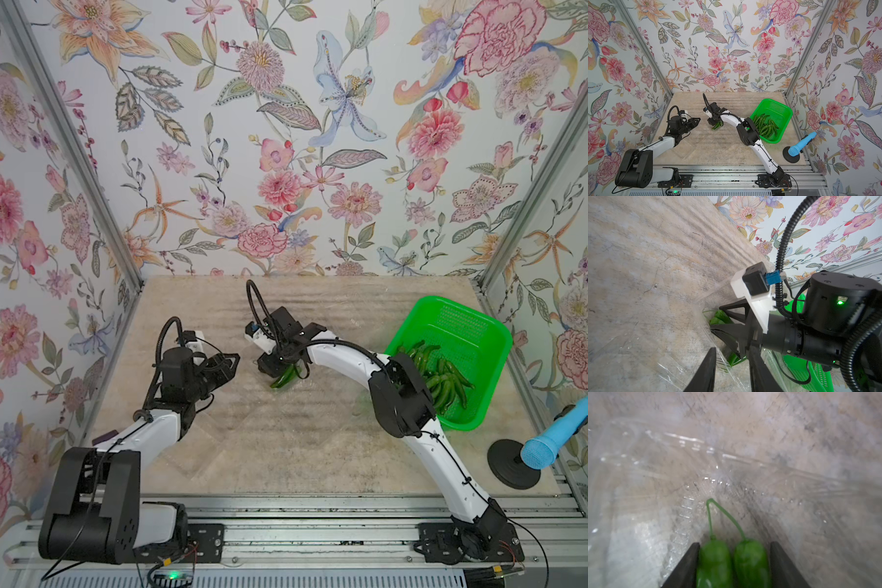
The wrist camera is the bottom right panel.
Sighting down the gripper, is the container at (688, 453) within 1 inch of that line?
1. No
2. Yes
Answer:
1
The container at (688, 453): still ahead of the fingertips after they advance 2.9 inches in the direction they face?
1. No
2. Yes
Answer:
1
